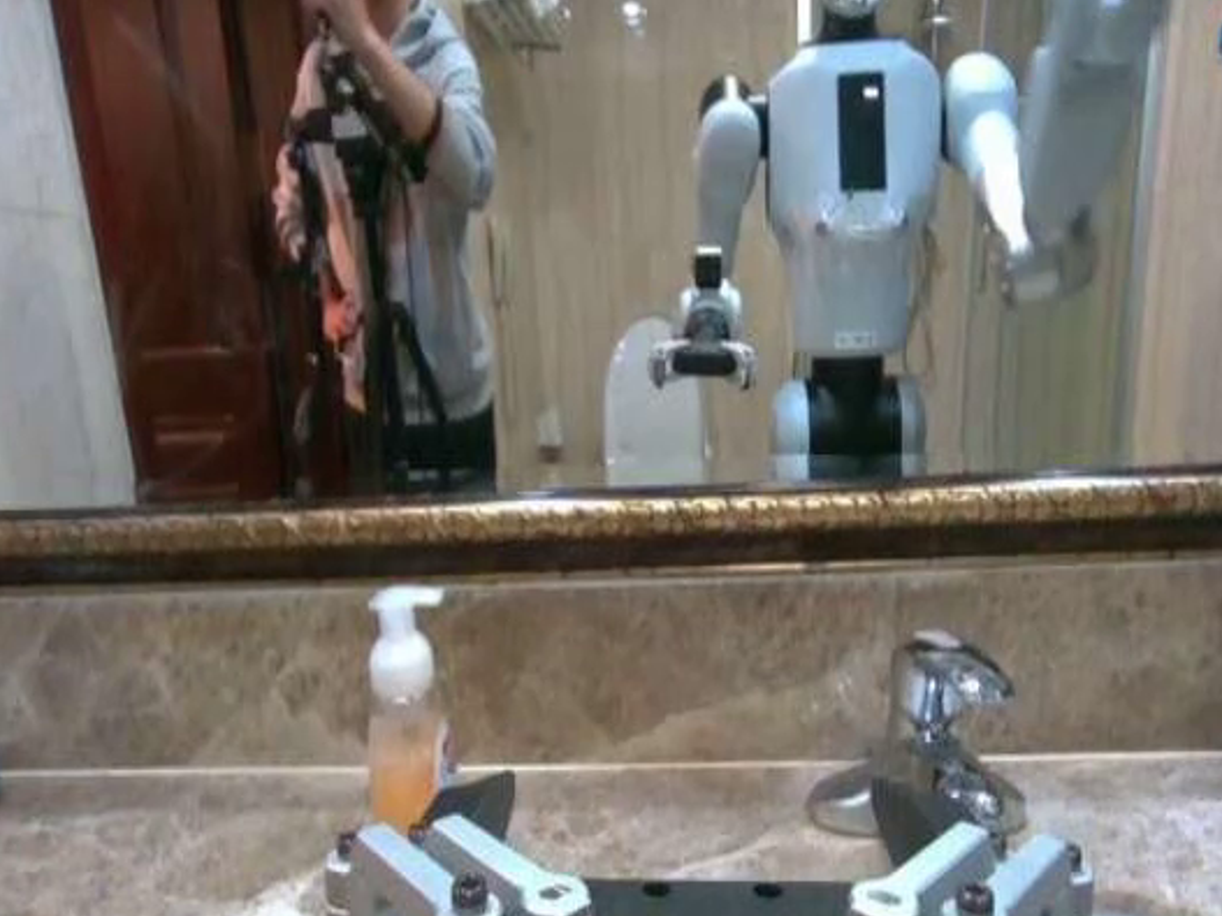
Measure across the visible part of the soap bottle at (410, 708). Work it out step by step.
Actual size ≈ 3.8 cm
Edges: (372, 708), (439, 708)
Size in the image = 439 − 372 = 67 px
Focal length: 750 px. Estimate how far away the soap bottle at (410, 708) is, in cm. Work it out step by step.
Depth = focal length × actual size / size in the image = 750 × 3.8 / 67 = 42.5 cm
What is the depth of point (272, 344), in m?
1.622
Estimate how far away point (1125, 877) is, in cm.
42.2
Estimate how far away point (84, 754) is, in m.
0.564
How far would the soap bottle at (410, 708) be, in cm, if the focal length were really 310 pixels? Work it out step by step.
Depth = focal length × actual size / size in the image = 310 × 3.8 / 67 = 17.6 cm
